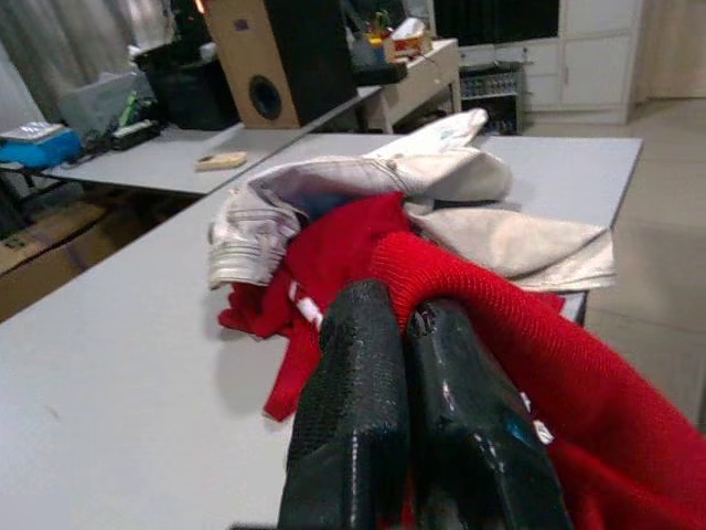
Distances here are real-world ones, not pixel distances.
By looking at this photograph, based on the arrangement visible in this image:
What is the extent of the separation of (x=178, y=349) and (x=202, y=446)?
146 millimetres

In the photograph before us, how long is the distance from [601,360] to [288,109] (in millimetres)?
1038

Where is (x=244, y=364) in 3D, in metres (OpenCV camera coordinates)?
(-0.114, 0.103, 0.463)

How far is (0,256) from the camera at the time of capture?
3.812 feet

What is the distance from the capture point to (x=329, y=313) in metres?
0.08

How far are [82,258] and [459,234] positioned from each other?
3.657 ft

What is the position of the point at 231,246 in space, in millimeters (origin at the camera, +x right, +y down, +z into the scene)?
(-119, -18, 432)

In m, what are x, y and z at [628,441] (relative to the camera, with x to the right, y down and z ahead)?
(0.061, 0.039, 0.098)

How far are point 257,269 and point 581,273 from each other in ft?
1.07

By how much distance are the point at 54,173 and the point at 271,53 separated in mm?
682

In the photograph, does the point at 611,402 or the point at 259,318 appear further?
the point at 259,318

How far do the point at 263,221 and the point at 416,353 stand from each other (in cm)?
38.9

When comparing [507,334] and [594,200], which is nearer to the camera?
[507,334]

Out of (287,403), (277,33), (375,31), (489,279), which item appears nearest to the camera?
(489,279)

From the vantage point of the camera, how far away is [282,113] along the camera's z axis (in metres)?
1.05

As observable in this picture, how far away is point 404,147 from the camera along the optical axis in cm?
74.6

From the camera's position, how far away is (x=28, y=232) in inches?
49.95

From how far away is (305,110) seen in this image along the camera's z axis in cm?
104.4

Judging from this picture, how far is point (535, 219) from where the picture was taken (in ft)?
1.64

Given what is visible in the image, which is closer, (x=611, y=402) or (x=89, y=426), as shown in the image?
(x=611, y=402)

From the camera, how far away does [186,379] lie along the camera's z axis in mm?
465

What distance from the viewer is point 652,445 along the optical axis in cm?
9.8

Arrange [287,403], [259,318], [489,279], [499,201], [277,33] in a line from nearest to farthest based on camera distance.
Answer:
[489,279] → [287,403] → [259,318] → [499,201] → [277,33]
